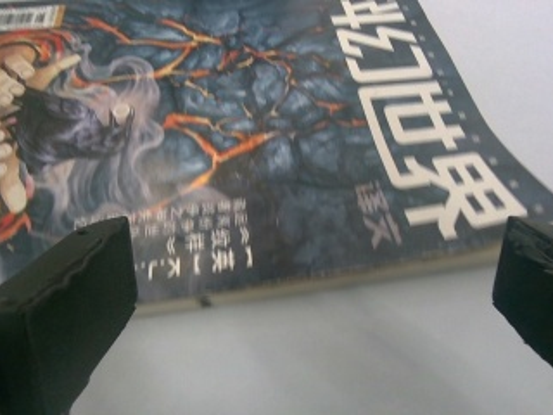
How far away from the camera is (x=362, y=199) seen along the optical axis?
0.465 feet

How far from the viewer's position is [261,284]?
123 mm

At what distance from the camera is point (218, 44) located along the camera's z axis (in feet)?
0.617

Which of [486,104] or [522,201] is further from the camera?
[486,104]

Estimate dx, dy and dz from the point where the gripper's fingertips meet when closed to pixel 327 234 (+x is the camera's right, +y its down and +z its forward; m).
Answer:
(0.008, 0.003, 0.021)

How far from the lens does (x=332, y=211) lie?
0.455ft

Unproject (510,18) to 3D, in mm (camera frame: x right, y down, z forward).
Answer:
(138, -112, 218)

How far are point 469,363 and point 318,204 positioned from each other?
0.241 ft

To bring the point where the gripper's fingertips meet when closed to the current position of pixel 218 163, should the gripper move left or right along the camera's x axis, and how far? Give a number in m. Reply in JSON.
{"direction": "left", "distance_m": 0.033}

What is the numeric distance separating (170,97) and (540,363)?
0.175 meters

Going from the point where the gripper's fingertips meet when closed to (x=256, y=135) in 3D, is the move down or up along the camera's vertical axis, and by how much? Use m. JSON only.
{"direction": "up", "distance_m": 0.037}

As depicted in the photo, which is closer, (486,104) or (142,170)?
(142,170)

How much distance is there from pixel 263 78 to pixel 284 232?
8.2 centimetres

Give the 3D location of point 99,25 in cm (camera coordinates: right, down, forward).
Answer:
(-9.2, -9.5, 19.6)

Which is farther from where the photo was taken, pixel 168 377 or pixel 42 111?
pixel 42 111

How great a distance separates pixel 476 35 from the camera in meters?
0.209

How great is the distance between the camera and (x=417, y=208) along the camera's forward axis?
138mm

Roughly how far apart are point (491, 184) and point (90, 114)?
167mm

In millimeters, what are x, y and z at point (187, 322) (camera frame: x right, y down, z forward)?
(-31, 40, 132)

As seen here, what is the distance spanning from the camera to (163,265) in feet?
0.420

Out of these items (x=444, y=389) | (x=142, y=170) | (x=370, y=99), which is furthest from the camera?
(x=370, y=99)

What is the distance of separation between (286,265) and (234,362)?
36 millimetres

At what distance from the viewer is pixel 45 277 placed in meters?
0.062

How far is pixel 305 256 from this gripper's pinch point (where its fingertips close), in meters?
0.019

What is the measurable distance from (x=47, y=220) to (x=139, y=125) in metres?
0.052

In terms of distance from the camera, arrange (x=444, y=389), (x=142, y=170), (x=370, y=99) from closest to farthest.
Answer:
(x=444, y=389)
(x=142, y=170)
(x=370, y=99)

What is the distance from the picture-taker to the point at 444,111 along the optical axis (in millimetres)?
169
